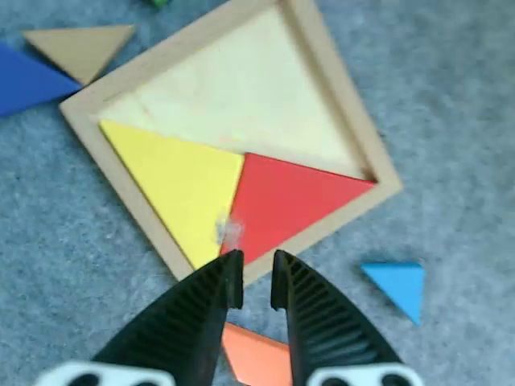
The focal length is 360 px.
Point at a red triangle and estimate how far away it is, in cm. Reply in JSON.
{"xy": [294, 197], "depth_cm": 17.9}
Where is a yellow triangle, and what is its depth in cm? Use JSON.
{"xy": [181, 182], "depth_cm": 17.1}
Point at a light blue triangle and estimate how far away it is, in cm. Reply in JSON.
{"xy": [399, 285], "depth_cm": 19.3}
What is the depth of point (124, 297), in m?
0.185
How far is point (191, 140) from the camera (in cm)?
17.4
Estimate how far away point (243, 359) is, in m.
0.189
